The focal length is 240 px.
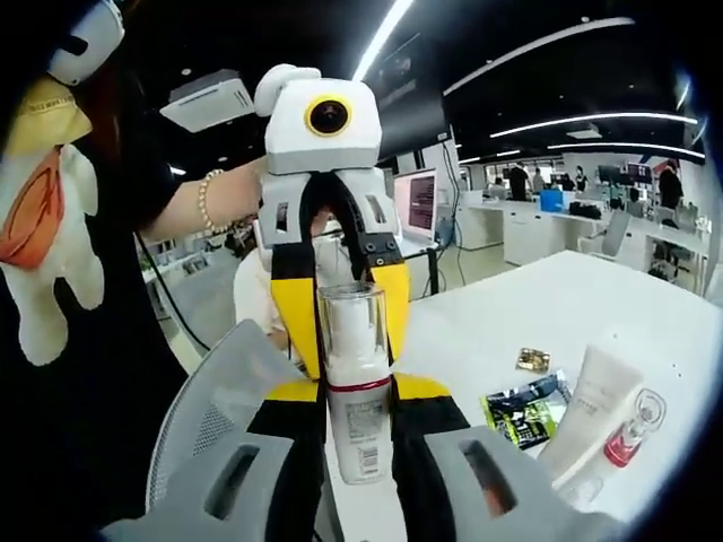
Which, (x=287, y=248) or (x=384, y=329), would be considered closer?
(x=384, y=329)

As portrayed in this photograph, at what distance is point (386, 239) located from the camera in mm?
134

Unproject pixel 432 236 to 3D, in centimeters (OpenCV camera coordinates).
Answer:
(22.7, -10.9, 70.6)

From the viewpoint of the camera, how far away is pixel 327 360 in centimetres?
9.6

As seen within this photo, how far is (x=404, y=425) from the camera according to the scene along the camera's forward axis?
6.9 cm

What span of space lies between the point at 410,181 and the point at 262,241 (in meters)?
0.796

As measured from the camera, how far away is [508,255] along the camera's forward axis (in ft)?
8.900

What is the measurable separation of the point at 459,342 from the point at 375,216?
40.8 cm

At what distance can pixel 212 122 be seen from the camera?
2.205 m

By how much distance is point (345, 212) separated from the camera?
0.506 feet

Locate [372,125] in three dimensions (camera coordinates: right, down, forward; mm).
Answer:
(9, -94, 132)

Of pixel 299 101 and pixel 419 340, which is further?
pixel 419 340

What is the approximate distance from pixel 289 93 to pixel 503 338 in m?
0.526

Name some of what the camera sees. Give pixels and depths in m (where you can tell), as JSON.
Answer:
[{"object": "pump bottle", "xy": [358, 390], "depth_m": 0.091}, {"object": "white tube", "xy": [588, 412]}]

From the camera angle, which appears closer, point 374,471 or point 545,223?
point 374,471

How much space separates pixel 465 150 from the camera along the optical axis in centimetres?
447.7

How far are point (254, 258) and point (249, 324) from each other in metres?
0.484

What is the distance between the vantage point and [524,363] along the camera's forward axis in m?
0.330
